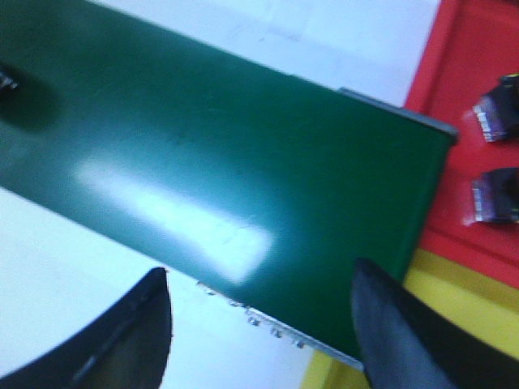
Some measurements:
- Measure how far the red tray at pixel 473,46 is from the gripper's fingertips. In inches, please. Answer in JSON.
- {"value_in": 12.7}
